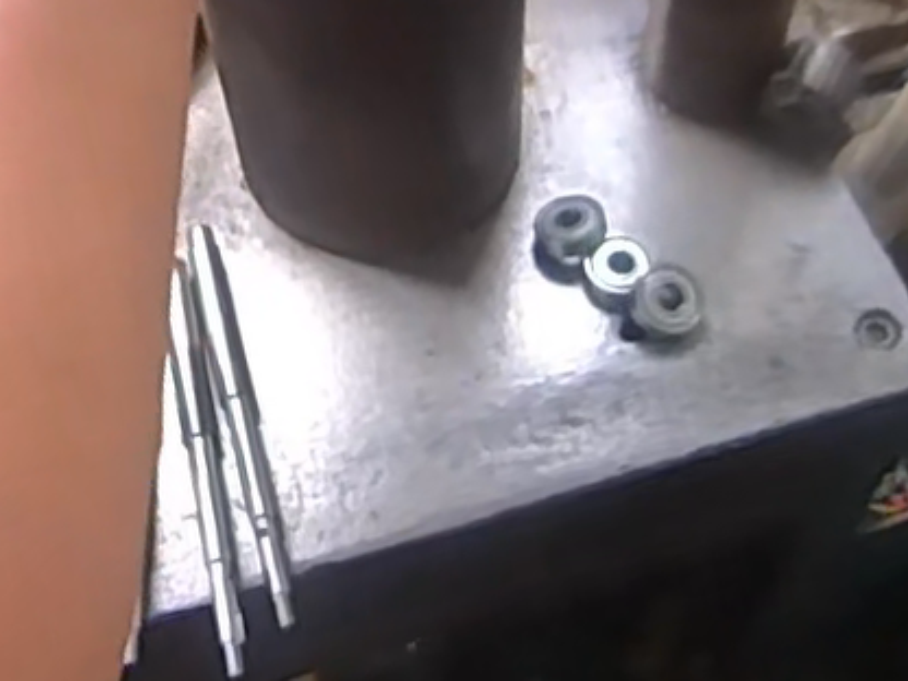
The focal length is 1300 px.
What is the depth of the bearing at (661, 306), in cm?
55.5
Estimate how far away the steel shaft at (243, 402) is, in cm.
54.2
